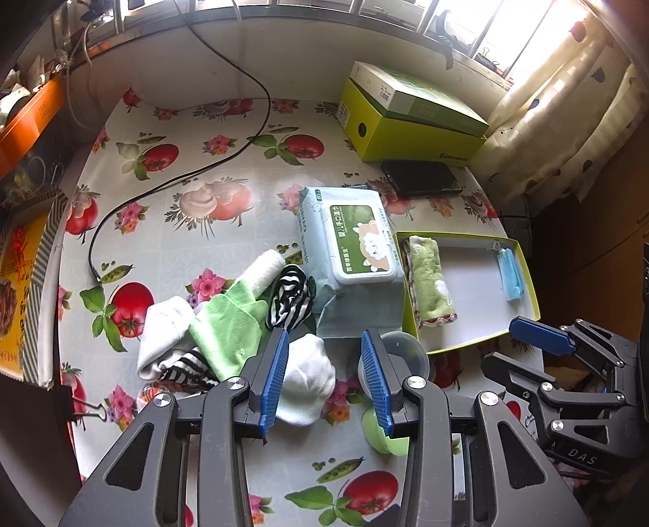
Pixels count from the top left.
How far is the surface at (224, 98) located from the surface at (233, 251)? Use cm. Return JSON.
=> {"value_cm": 35}
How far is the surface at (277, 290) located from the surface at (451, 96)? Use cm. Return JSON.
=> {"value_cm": 50}
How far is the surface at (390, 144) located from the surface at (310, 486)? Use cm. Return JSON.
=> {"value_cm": 49}
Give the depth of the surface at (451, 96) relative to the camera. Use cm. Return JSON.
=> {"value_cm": 36}
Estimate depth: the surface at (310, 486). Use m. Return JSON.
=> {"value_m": 0.20}
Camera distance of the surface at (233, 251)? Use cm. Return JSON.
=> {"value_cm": 28}
